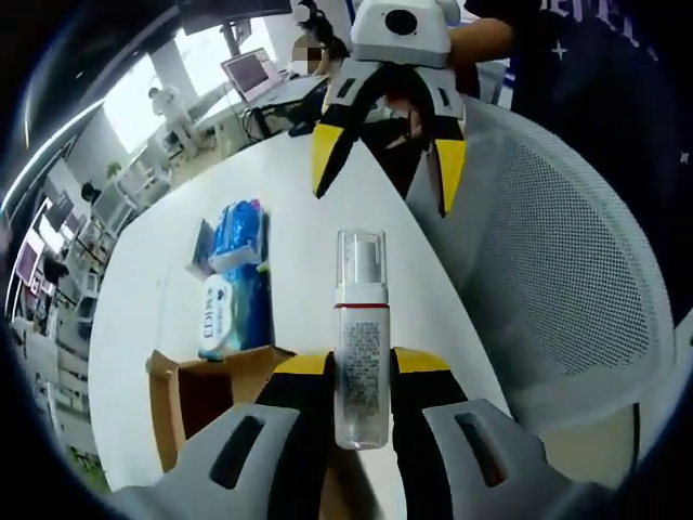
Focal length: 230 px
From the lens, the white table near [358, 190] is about 44.3 centimeters away.
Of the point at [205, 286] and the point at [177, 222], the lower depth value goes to the point at [205, 286].
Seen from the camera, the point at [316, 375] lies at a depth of 8.3 centimeters.
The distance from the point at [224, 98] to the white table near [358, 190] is 286.7 centimeters.
